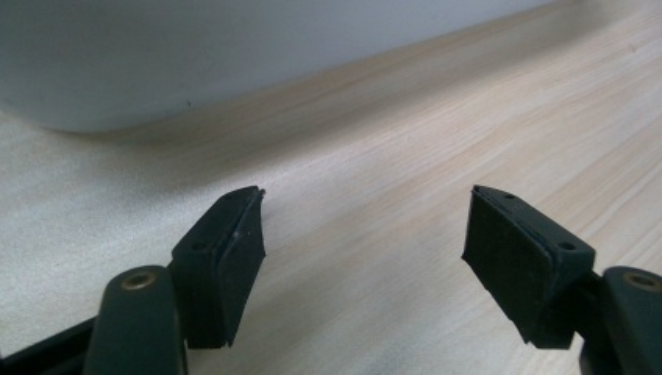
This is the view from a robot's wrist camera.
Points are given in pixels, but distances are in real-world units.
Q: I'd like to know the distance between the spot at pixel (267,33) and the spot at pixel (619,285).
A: Approximately 5.1in.
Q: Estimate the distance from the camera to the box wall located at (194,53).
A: Approximately 4.8in.
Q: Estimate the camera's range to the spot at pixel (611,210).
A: Approximately 6.8in.
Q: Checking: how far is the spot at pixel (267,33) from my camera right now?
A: Approximately 5.2in.
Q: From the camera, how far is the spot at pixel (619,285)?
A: Approximately 2.4in.
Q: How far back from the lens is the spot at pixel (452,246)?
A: Approximately 5.5in.
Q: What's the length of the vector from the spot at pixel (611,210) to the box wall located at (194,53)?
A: Approximately 8.2in.
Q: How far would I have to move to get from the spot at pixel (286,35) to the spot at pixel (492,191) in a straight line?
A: Approximately 3.8in.
